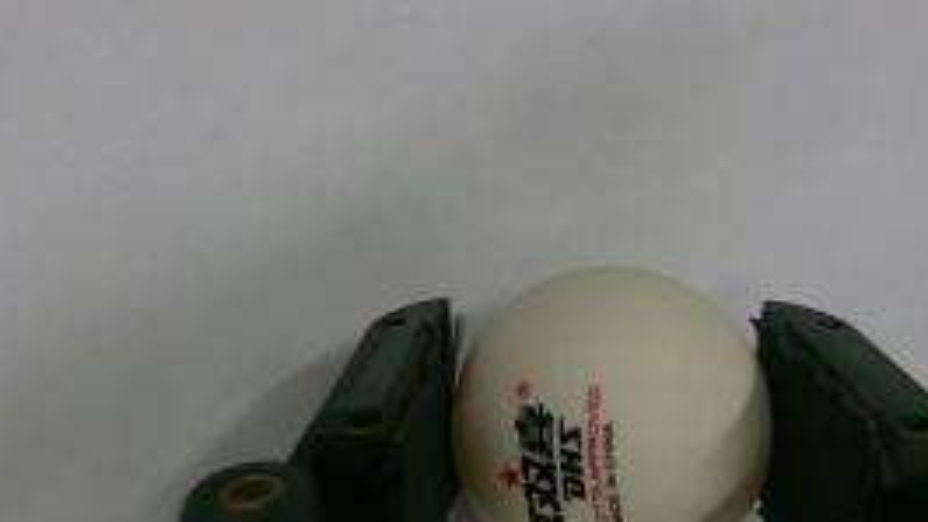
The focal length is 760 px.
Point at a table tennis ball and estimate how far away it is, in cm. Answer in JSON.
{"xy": [611, 397], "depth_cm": 7.3}
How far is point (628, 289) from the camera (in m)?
0.080
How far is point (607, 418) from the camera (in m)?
0.073
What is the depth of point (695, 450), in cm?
7.5
